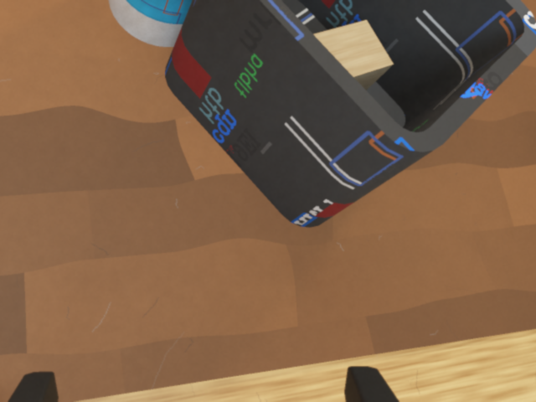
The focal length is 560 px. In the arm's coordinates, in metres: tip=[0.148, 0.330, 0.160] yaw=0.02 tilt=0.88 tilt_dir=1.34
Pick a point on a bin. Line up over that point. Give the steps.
Bin: at (320, 107)
Going straight down, the gripper lands at: (142, 394)
Offset right in the image ≈ 0.041 m
Offset up in the image ≈ 0.080 m
Image right, in the arm's axes = (cos(yaw), sin(yaw)) = (cos(0.02), sin(0.02)) = (1.000, 0.020)
Image up, in the arm's axes = (-sin(yaw), cos(yaw)) = (-0.020, 1.000)
Move = offset right * image right + offset up * image up = 0.041 * (1.000, 0.020) + 0.080 * (-0.020, 1.000) = (0.039, 0.081) m
Goal = tip + move = (0.148, 0.330) + (0.039, 0.081) = (0.187, 0.411) m
Length of the move = sqrt(0.039^2 + 0.081^2) = 0.090 m
Lined up to begin with (within 0.02 m)? 0.090 >= 0.02, so no
